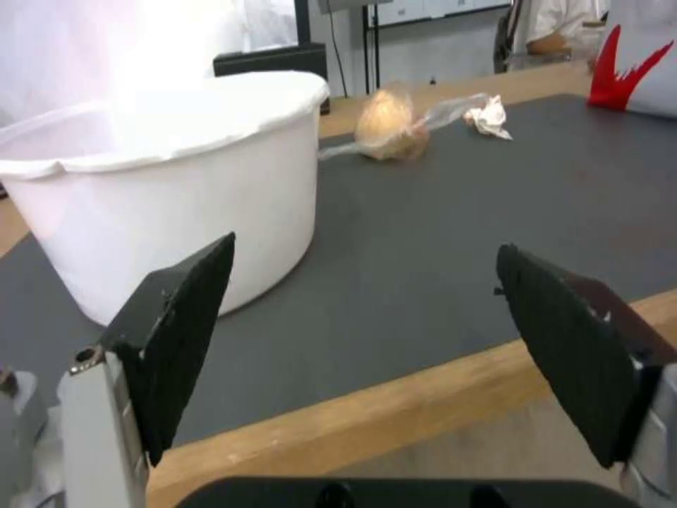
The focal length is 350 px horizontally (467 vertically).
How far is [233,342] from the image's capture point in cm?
21.2

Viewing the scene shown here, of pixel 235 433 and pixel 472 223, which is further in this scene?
pixel 472 223

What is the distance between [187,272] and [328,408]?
101 mm

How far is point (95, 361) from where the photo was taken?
72mm

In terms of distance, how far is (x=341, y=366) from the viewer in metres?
0.191

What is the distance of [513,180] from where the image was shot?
1.135 ft

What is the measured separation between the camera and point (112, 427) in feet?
0.205

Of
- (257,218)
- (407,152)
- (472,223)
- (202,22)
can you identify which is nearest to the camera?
(257,218)

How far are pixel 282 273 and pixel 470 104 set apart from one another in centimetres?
29.5

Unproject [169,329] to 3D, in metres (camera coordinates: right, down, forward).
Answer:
(-0.042, 0.014, 0.085)

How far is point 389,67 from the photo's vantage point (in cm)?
300.5

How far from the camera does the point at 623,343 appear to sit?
75 mm

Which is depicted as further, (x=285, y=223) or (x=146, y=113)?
(x=146, y=113)

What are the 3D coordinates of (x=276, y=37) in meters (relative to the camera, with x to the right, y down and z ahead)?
(-0.113, -0.302, 0.640)

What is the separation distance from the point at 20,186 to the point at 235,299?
117 millimetres

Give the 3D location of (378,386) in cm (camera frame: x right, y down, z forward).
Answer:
(2.1, 5.3, 18.0)

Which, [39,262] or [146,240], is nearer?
[146,240]

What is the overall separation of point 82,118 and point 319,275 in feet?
0.745

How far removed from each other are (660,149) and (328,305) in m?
0.391

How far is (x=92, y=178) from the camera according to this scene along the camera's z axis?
0.159 metres

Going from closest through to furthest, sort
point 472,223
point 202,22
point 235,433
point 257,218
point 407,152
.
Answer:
point 235,433 → point 257,218 → point 472,223 → point 407,152 → point 202,22

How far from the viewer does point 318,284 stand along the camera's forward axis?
249 mm

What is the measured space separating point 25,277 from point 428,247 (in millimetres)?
332
